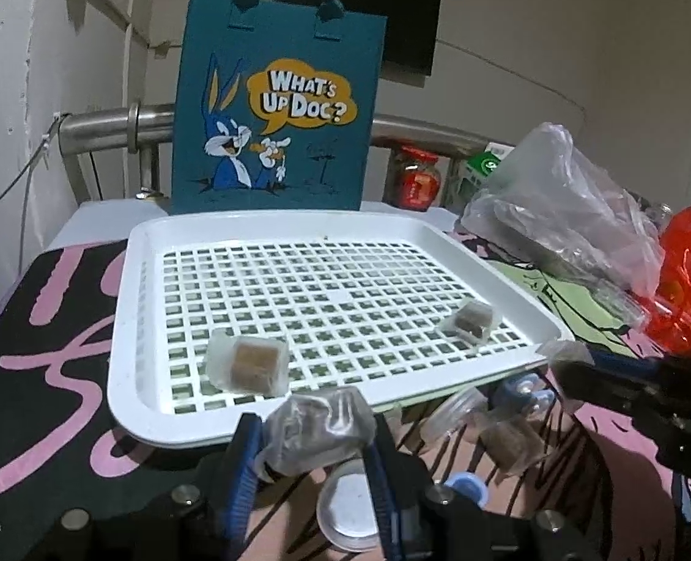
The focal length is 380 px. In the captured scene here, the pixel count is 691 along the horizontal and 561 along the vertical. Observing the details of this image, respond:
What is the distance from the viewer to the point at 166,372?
0.619ft

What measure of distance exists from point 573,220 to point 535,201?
2.48 inches

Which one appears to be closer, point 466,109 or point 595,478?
point 595,478

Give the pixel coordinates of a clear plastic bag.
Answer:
(562, 219)

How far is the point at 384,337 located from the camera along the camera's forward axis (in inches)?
10.06

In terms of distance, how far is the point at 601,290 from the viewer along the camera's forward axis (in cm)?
42.2

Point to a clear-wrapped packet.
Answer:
[321, 430]

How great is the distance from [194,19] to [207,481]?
1.511 ft

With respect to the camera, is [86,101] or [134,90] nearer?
[86,101]

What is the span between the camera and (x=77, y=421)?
153mm

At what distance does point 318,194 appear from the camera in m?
0.51

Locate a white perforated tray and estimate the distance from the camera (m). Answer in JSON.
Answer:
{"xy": [134, 305], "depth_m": 0.199}

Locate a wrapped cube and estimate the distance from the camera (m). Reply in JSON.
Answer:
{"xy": [507, 442], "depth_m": 0.181}

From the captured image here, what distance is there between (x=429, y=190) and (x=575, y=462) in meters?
0.49

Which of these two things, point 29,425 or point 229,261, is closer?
point 29,425

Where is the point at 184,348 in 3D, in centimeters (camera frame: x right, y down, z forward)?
(-9.7, 4.0, 21.0)

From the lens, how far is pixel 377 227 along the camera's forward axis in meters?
0.42

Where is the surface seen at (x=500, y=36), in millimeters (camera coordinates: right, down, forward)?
(893, -1399, 1663)

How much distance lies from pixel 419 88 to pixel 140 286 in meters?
1.83

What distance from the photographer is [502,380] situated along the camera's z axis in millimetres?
225

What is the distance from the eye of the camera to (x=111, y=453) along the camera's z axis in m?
0.14
